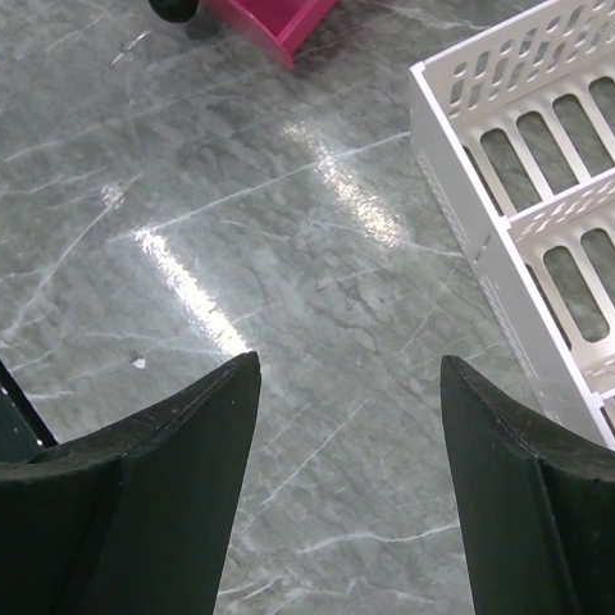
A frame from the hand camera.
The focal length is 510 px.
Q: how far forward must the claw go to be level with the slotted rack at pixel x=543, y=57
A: Approx. 0.189 m
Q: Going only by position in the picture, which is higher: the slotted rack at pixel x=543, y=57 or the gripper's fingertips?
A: The slotted rack at pixel x=543, y=57
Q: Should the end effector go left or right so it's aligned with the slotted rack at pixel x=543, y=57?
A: Right
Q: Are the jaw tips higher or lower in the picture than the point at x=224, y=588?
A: Higher
